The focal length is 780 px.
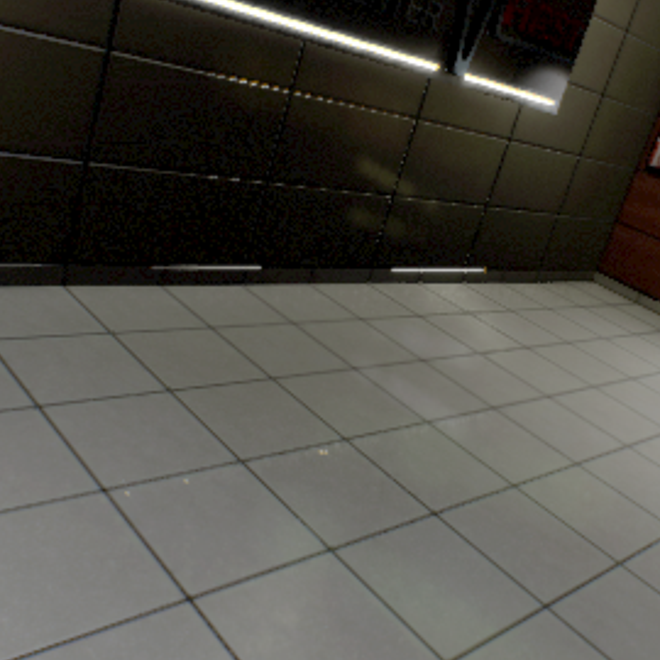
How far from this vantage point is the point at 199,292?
417 cm

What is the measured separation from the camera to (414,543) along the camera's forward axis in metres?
2.62

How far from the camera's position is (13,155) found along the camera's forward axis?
3.35 metres

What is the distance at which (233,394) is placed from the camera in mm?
3238

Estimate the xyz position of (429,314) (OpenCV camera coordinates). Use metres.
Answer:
(0.64, -0.11, 4.89)

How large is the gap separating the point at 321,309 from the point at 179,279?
796 millimetres

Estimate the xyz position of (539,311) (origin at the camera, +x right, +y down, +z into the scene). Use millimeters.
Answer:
(1563, -149, 5651)

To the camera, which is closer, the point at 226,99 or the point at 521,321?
the point at 226,99

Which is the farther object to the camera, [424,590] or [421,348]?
[421,348]

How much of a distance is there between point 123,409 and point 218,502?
1.94 ft

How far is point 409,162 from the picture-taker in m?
4.86

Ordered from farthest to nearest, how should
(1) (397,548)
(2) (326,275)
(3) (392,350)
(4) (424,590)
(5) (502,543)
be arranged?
1. (2) (326,275)
2. (3) (392,350)
3. (5) (502,543)
4. (1) (397,548)
5. (4) (424,590)

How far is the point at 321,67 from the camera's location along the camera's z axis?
13.5ft

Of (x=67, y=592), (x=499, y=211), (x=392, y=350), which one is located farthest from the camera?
(x=499, y=211)

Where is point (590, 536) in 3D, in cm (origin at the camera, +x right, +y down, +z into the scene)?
(100, 78, 295)

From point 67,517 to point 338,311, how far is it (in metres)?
2.38

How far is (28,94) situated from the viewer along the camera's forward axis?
3269 mm

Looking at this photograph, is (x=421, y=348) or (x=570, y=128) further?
(x=570, y=128)

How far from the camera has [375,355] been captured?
402cm

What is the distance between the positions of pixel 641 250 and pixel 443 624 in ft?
17.5

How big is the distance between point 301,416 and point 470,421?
86 cm

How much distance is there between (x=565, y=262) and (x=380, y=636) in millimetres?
5096

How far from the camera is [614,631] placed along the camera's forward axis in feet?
8.09
